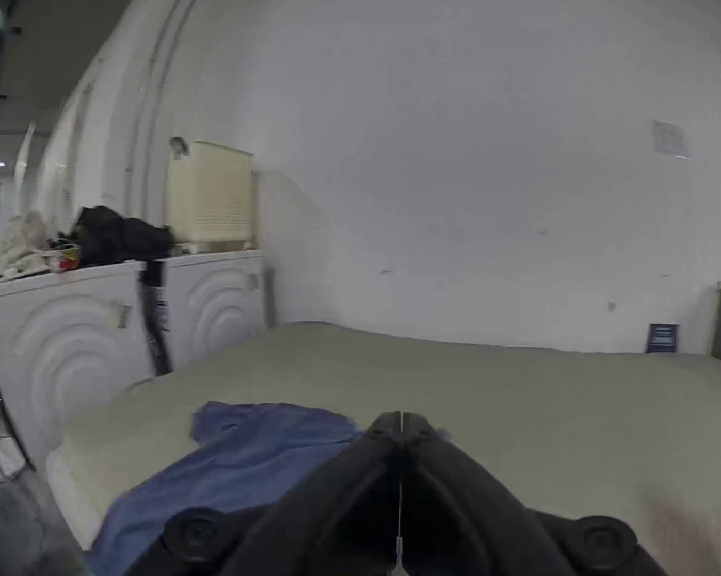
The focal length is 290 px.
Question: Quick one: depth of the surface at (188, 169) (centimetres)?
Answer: It's about 109.6 centimetres away.

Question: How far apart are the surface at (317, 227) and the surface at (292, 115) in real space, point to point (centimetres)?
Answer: Straight line: 62.6 centimetres.

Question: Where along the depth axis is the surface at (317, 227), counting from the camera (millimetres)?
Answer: Approximately 1373 millimetres.

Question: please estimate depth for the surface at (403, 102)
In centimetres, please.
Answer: Roughly 112.4 centimetres.

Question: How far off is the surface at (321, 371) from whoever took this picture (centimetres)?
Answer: It's about 84.4 centimetres away.

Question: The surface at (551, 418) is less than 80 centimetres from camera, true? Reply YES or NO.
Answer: YES

